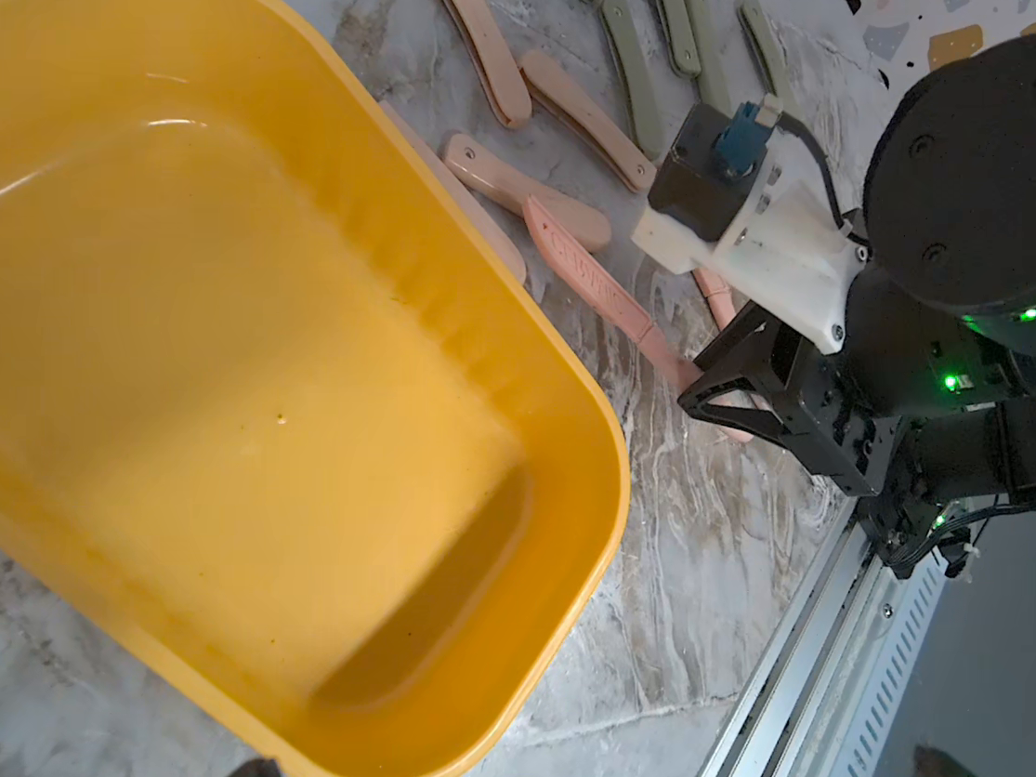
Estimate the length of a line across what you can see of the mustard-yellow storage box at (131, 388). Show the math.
Real span ≈ 16.4 cm
Opposite edges: (2, 550), (367, 93)
Span in pixels = sqrt((367 - 2)^2 + (550 - 93)^2) = 585 px
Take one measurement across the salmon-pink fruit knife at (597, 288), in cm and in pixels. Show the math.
Real span ≈ 11.8 cm
Opposite edges: (524, 212), (689, 384)
Span in pixels = sqrt((689 - 524)^2 + (384 - 212)^2) = 238 px
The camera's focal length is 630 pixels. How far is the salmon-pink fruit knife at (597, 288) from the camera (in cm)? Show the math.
Depth = focal length * real span / span in pixels = 630 * 11.8 / 238 = 31.2 cm
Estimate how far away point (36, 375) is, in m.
0.20
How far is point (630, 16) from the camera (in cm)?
39.4
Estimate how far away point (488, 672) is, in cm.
23.0
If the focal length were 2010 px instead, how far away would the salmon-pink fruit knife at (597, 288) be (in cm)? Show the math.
Depth = focal length * real span / span in pixels = 2010 * 11.8 / 238 = 99.7 cm
